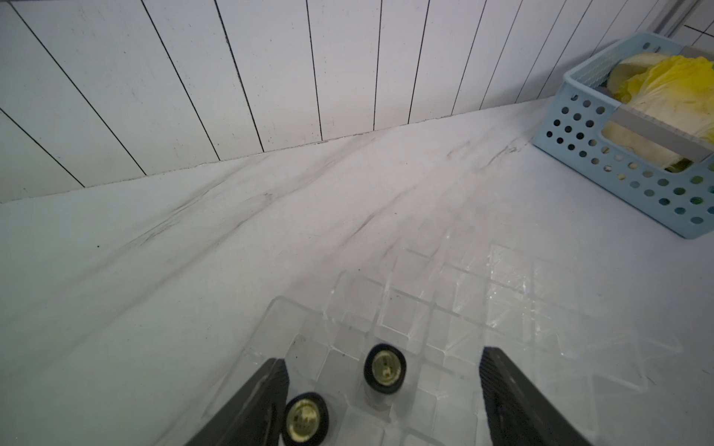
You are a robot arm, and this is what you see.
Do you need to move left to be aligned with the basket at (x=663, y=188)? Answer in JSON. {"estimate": false}
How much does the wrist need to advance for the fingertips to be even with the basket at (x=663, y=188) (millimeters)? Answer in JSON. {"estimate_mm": 178}
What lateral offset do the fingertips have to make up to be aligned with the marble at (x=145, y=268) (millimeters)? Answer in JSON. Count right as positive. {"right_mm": -183}
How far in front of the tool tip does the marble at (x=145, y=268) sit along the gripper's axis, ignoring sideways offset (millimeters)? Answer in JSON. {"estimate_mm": 105}
